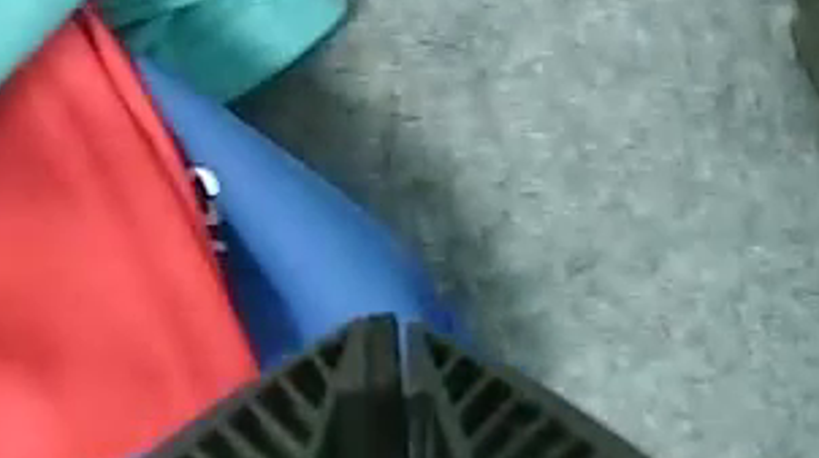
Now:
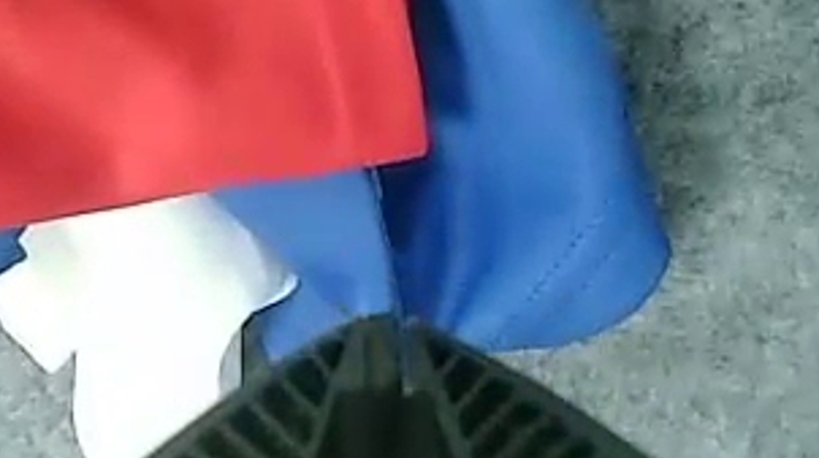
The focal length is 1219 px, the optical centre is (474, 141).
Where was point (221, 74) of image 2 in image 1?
[60, 378]
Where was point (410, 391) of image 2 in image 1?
on the gripper
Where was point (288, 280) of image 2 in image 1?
out of view
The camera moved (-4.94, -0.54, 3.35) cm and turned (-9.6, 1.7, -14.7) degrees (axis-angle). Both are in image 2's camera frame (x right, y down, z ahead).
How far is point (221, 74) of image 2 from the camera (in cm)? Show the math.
Match in image 1: (60, 378)
Lens distortion: small
With the camera's turn undone = (60, 378) rotated by (9.6, -1.7, 14.7) degrees = (4, 58)
Parallax in x = 4 - 221 = -217 px
Pixels from centre = 4 - 474 = -470 px
Depth = (focal length * move right - pixels from centre * move ahead) / parallax = (1219 * (-4.94) - (-470) * 3.35) / (-217) = (-6021.86 - (-1574.5)) / (-217) = -4447.36 / (-217) = 20.5 cm
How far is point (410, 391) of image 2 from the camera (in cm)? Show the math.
Match in image 1: it moves with the camera, so can't triangulate
Estimated depth ≈ 11.8 cm
